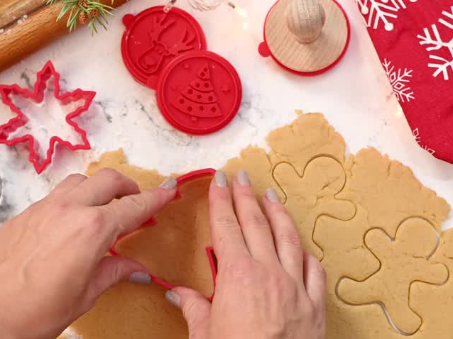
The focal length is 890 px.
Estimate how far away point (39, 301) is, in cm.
62.5
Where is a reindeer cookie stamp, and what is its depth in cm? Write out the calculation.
Location: (157, 41)
Opposite edges: (125, 64), (194, 18)
Size in pixels = sqrt((194 - 125)**2 + (64 - 18)**2) = 83 px
Physical size ~ 6.9 cm
Depth = focal length * physical size / size in pixels = 890 * 6.9 / 83 = 74.0 cm
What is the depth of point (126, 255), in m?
0.714
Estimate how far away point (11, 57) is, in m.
0.729
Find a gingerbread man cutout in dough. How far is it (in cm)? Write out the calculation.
Location: (397, 271)
Opposite edges: (379, 303), (427, 220)
Size in pixels = sqrt((427 - 379)**2 + (303 - 220)**2) = 96 px
Physical size ~ 7.8 cm
Depth = focal length * physical size / size in pixels = 890 * 7.8 / 96 = 72.3 cm
